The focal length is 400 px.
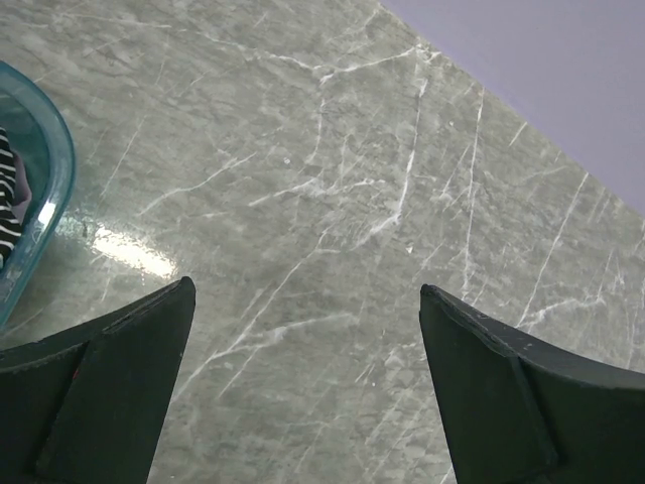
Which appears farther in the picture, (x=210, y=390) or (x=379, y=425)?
(x=379, y=425)

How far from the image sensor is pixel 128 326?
10.0 cm

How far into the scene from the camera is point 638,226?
0.680m

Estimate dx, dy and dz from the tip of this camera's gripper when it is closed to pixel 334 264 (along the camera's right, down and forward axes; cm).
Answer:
(2.0, 0.4, 27.6)

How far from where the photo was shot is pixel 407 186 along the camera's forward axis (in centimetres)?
48.4

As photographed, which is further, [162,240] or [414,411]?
[414,411]

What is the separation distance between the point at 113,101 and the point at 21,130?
0.342ft

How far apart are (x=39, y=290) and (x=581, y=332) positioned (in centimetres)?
66.7

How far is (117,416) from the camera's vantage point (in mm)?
96

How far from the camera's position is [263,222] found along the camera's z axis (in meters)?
0.400

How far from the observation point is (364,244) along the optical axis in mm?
445

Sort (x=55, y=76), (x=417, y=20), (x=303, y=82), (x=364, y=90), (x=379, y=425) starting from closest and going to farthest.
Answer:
(x=55, y=76) → (x=379, y=425) → (x=303, y=82) → (x=364, y=90) → (x=417, y=20)

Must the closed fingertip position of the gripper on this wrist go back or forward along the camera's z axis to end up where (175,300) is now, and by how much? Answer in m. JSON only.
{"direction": "back", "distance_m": 0.018}

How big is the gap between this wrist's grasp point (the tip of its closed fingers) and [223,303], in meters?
0.241

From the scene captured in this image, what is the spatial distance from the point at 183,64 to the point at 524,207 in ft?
1.582

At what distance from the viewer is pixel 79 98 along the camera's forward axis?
0.348 metres

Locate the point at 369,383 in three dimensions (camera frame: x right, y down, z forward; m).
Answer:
(0.051, 0.148, 0.419)

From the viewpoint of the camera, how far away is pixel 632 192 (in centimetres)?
65.4

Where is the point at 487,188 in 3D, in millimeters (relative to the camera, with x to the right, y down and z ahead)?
(229, -78, 540)

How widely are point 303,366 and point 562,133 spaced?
20.91 inches

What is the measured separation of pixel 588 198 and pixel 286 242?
52.5 cm

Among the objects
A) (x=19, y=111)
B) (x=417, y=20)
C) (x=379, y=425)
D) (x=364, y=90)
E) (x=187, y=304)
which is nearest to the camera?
(x=187, y=304)

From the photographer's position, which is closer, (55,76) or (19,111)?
(19,111)

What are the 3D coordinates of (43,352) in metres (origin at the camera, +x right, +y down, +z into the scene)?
(-0.057, 0.022, 0.080)

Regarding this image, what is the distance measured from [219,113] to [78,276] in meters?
0.202

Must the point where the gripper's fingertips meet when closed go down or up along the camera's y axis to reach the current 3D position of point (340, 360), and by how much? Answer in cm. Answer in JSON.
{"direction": "down", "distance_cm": 10.3}

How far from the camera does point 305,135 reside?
43.7 centimetres
